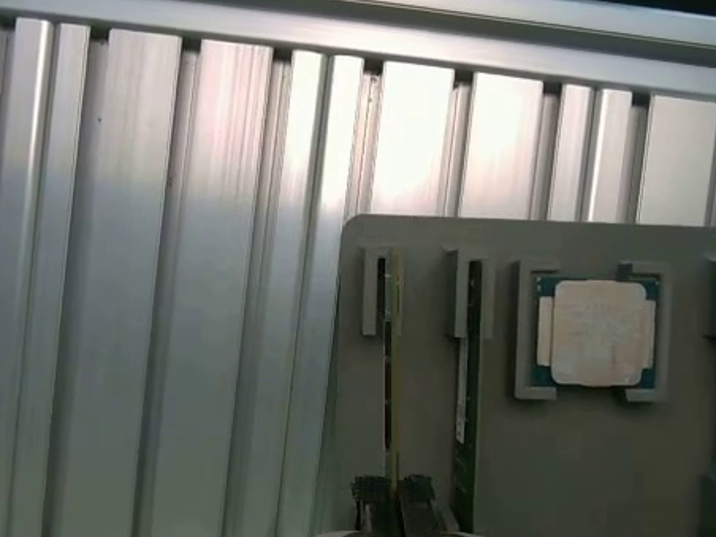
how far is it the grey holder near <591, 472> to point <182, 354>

186 mm

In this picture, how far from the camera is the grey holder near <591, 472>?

268 mm

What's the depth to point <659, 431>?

269 mm

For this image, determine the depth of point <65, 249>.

271 mm

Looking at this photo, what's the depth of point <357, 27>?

279 mm

